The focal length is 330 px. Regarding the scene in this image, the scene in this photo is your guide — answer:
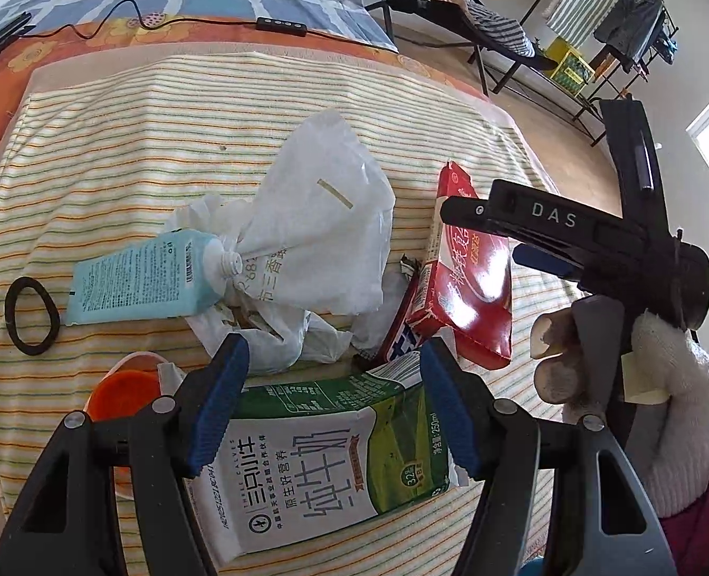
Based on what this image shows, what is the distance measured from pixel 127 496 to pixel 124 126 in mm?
224

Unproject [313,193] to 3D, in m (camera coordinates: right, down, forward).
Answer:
(-0.018, -0.041, 0.135)

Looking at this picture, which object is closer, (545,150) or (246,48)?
(246,48)

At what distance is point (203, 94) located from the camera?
7.83 inches

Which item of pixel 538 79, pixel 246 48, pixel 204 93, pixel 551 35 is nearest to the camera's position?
pixel 204 93

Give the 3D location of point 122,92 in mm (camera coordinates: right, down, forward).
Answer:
(-177, -147, 167)

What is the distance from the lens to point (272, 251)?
132mm

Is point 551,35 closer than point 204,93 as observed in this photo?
No

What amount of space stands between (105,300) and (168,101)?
0.159m

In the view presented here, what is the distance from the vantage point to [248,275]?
0.127m

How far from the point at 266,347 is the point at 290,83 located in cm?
23.8

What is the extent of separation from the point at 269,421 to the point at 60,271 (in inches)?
5.46

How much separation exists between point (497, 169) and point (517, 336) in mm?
197

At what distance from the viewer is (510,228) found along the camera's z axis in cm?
13.7

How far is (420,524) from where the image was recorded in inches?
6.08

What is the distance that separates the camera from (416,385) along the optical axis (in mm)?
142

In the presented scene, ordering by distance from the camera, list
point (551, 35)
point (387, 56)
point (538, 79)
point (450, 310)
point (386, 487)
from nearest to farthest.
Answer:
point (386, 487) → point (450, 310) → point (387, 56) → point (551, 35) → point (538, 79)

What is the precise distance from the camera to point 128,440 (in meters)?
0.063

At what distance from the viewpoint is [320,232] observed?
13.8cm

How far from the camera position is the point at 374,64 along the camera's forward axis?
0.315m

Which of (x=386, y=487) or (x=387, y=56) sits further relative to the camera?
(x=387, y=56)

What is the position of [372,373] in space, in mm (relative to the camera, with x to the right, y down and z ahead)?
(9, 42, 155)

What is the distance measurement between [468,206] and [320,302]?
102 millimetres
